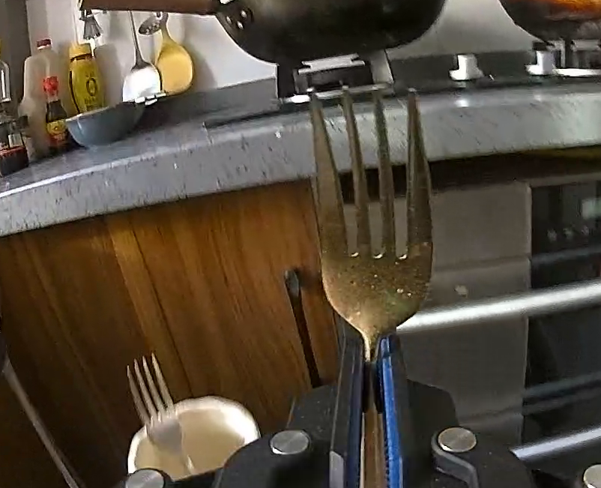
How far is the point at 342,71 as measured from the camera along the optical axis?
65.3cm

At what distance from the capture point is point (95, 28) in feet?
2.85

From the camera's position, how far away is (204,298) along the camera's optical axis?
476 mm

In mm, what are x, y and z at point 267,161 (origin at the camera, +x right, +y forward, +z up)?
(-29, 387, 69)

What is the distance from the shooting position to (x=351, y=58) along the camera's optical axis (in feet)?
2.19

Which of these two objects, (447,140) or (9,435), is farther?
(9,435)

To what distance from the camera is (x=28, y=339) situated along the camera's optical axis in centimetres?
52.6

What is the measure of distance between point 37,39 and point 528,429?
1.27 metres

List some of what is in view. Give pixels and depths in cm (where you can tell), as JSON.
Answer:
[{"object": "gold fork", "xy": [376, 284], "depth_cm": 11.0}, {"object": "grey kitchen counter", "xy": [223, 154], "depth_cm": 38.8}, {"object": "silver fork", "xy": [156, 402]}, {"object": "oven", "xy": [598, 289], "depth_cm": 38.8}, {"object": "cream utensil cup", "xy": [216, 435], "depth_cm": 27.6}, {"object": "blue bowl", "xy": [103, 124], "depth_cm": 68.9}]

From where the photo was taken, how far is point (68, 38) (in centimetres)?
90.6

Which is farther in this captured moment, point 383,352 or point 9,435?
point 9,435

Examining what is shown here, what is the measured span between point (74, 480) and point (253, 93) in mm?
805

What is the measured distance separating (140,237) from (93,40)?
703 mm

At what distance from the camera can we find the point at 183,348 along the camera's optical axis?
502mm

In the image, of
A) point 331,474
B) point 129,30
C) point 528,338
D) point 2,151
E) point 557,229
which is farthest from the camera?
point 129,30

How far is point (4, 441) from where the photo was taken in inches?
20.25

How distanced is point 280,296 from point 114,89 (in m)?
0.75

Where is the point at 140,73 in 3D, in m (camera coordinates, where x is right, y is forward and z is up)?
(-0.355, 0.909, 0.361)
